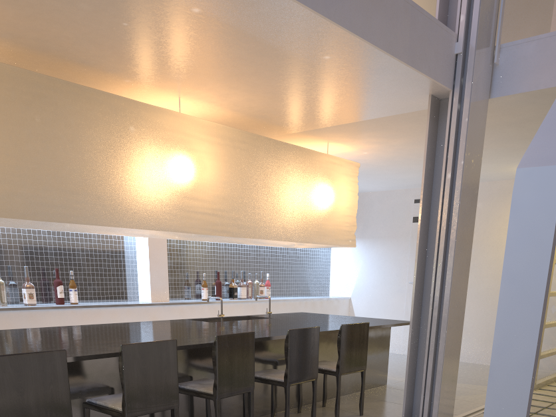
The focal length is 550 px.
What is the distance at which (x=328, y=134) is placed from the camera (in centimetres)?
289

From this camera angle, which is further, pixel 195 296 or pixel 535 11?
pixel 535 11

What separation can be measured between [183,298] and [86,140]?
5.95ft

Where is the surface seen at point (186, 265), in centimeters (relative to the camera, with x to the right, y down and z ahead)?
(-60, 35, 373)

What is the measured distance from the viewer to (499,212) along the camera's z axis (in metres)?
3.97

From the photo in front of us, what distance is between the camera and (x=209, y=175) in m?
2.42

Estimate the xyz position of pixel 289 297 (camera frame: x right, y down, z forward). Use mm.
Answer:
(88, 650, 4392)

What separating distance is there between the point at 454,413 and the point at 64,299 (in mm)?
2151

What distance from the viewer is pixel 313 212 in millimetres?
2891

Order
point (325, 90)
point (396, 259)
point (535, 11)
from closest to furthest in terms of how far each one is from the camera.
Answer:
point (325, 90)
point (535, 11)
point (396, 259)

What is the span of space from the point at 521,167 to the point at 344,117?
233cm

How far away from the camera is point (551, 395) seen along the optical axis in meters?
2.82

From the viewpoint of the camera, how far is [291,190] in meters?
2.78

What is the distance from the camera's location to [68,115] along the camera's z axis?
200 centimetres

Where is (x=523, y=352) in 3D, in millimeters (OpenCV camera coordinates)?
(124, 67, 270)

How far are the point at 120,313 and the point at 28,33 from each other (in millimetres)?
1598

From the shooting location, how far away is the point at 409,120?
8.56 feet

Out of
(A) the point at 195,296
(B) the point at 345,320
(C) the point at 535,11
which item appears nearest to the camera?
(B) the point at 345,320

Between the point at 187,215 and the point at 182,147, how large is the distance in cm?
23

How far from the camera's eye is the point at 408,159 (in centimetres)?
340

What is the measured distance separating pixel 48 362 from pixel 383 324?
70.0 inches

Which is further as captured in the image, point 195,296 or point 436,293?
point 195,296

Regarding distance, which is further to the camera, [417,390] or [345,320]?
[345,320]
